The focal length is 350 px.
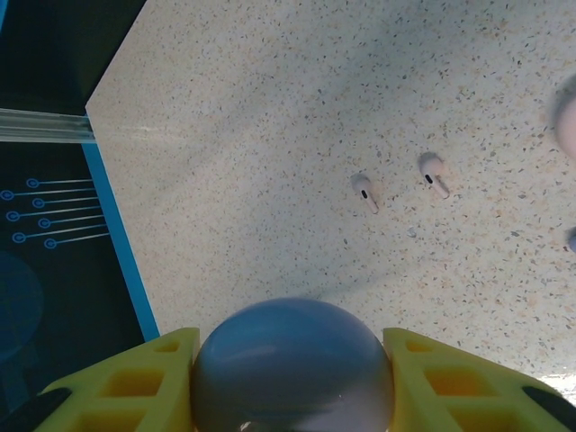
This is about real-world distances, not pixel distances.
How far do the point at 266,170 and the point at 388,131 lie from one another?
140mm

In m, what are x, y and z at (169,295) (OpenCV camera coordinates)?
(-0.182, 0.116, 0.536)

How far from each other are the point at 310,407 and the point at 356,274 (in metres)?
0.267

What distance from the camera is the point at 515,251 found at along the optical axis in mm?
246

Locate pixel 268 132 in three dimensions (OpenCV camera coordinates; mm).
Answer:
(-22, -92, 372)

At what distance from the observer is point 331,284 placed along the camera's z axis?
13.67 inches

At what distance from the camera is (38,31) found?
46.8 cm

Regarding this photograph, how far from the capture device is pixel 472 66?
0.247 metres

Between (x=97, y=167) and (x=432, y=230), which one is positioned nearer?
(x=432, y=230)

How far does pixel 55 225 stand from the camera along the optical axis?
598 mm

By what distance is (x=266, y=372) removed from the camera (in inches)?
2.74

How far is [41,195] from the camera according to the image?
0.601 metres

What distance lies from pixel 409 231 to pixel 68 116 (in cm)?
65.4

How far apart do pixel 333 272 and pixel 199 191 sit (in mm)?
215

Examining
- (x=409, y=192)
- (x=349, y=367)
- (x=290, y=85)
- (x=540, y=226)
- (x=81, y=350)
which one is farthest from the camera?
(x=81, y=350)

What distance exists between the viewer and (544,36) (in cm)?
22.1

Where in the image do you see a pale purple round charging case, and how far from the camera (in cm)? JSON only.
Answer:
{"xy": [292, 378], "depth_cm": 6.9}

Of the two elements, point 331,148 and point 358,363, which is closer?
point 358,363
